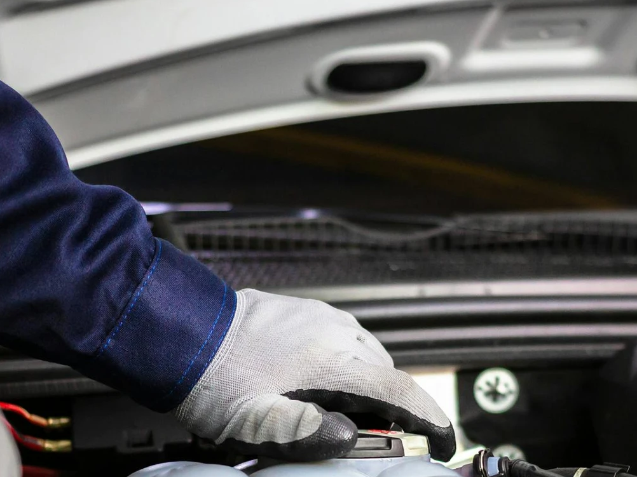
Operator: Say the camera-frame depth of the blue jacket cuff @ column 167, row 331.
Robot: From the viewpoint of this photo, the blue jacket cuff @ column 167, row 331 is 42.5in away.
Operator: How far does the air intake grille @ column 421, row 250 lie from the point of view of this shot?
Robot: In this image, the depth of the air intake grille @ column 421, row 250 is roughly 59.4in.
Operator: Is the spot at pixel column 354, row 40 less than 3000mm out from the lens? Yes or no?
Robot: yes
